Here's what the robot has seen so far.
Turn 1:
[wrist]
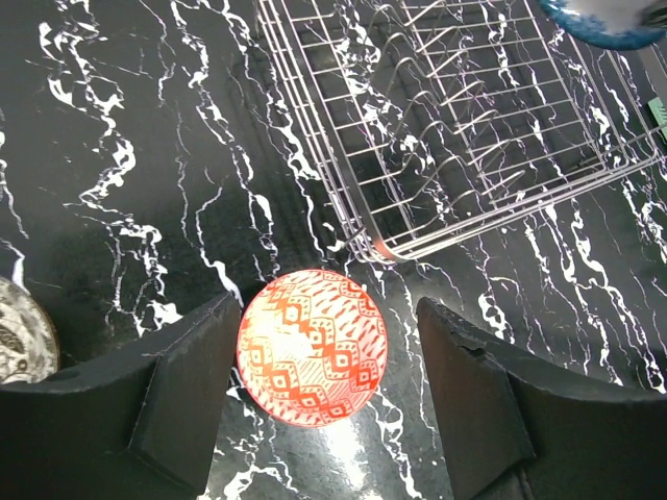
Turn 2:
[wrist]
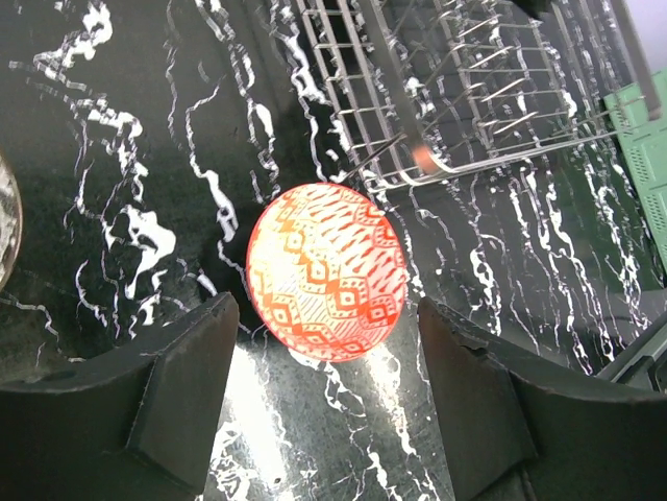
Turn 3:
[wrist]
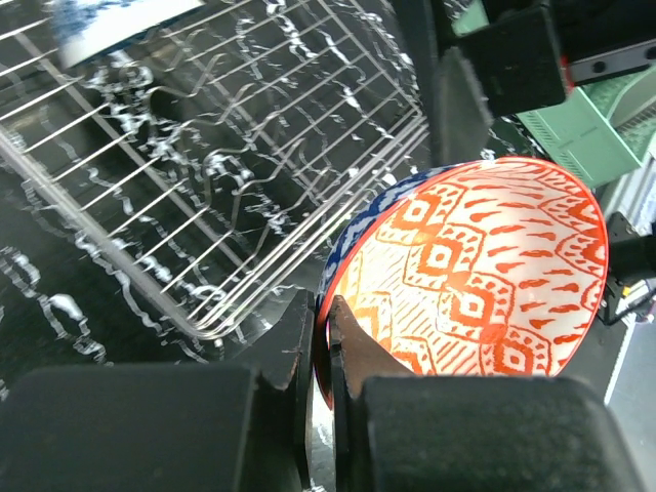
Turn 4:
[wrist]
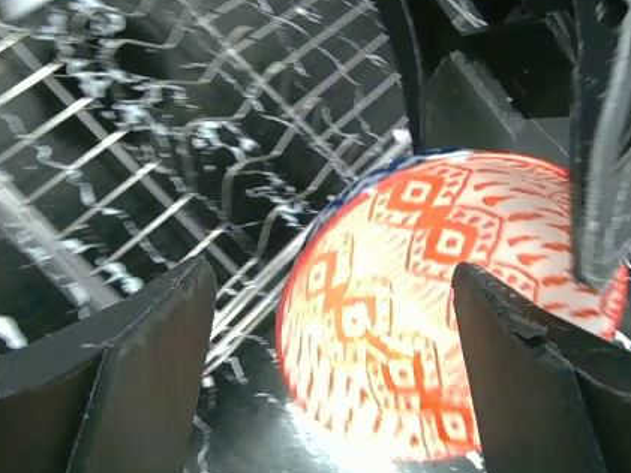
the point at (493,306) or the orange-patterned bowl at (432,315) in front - the point at (493,306)
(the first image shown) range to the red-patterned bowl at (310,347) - 30 cm
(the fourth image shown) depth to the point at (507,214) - 17 cm
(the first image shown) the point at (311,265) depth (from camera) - 38 cm
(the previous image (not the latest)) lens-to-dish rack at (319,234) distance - 42 cm
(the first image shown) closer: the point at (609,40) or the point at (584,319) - the point at (609,40)
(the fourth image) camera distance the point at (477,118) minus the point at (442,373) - 5 cm
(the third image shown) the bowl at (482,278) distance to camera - 18 cm
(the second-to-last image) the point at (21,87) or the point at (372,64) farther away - the point at (372,64)
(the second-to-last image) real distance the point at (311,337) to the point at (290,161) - 35 cm
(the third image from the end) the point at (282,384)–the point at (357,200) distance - 14 cm
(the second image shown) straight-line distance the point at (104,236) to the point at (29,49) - 12 cm
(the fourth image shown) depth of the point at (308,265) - 17 cm
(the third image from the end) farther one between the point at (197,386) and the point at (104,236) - the point at (104,236)
